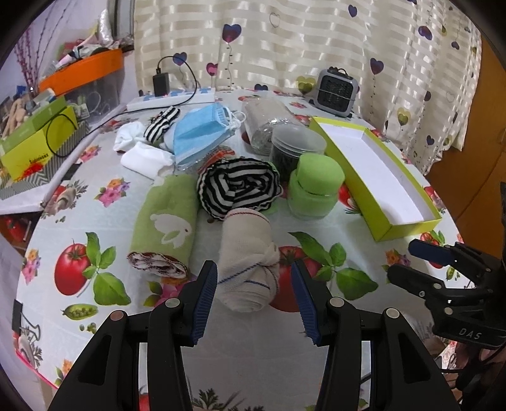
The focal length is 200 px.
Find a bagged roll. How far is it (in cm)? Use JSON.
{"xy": [269, 123], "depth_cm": 24.4}
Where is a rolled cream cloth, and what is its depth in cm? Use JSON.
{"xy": [250, 262], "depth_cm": 12.9}
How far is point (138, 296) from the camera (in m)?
0.142
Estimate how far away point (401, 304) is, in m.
0.150
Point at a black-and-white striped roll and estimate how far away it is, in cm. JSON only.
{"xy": [239, 188], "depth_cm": 20.0}
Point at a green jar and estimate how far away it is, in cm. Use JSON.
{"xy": [315, 188], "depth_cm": 18.0}
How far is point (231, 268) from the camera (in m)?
0.129
